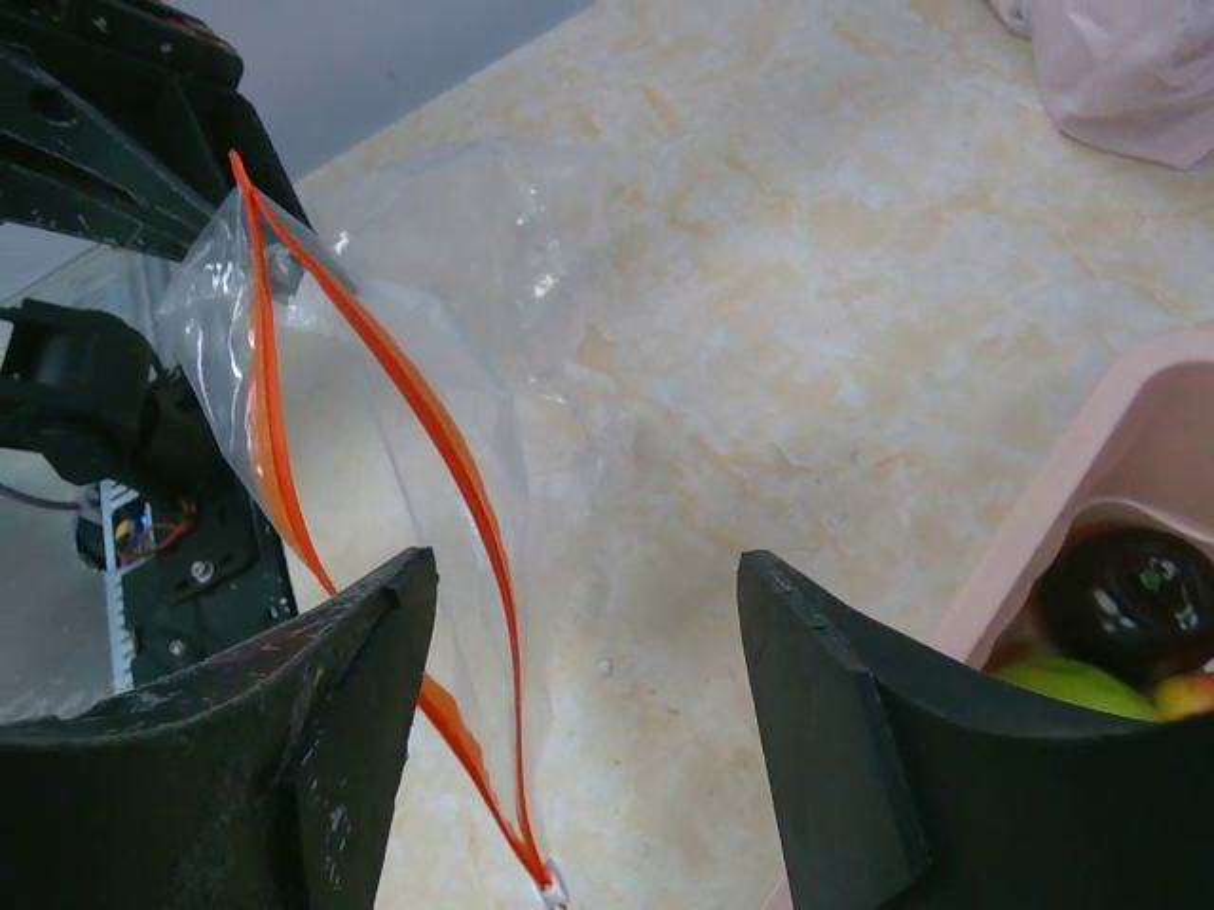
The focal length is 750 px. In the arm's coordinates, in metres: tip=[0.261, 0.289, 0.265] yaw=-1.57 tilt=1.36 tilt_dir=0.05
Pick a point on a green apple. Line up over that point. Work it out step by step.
Green apple: at (1082, 683)
Where the gripper would land: (725, 729)
Gap right in the picture ≈ 0.141 m
Gap up in the picture ≈ 0.002 m
Picture right, in the arm's axes = (cos(yaw), sin(yaw)) = (cos(-1.57), sin(-1.57)) = (0.001, -1.000)
Picture up, in the arm's axes = (-sin(yaw), cos(yaw)) = (1.000, 0.001)
Move = gap right * picture right + gap up * picture up = 0.141 * (0.001, -1.000) + 0.002 * (1.000, 0.001) = (0.002, -0.141) m
Target = tip + move = (0.261, 0.289) + (0.002, -0.141) = (0.263, 0.148) m
Distance to move = sqrt(0.002^2 + (-0.141)^2) = 0.141 m
Lined up before moving (within 0.02 m)? 0.141 >= 0.02, so no
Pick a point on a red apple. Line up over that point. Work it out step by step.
Red apple: at (1186, 692)
Where the gripper would land: (725, 729)
Gap right in the picture ≈ 0.184 m
Gap up in the picture ≈ 0.000 m
Picture right, in the arm's axes = (cos(yaw), sin(yaw)) = (cos(-1.57), sin(-1.57)) = (0.001, -1.000)
Picture up, in the arm's axes = (-sin(yaw), cos(yaw)) = (1.000, 0.001)
Move = gap right * picture right + gap up * picture up = 0.184 * (0.001, -1.000) + 0.000 * (1.000, 0.001) = (0.000, -0.184) m
Target = tip + move = (0.261, 0.289) + (0.000, -0.184) = (0.261, 0.105) m
Distance to move = sqrt(0.000^2 + (-0.184)^2) = 0.184 m
Lined up before moving (within 0.02 m)? 0.184 >= 0.02, so no
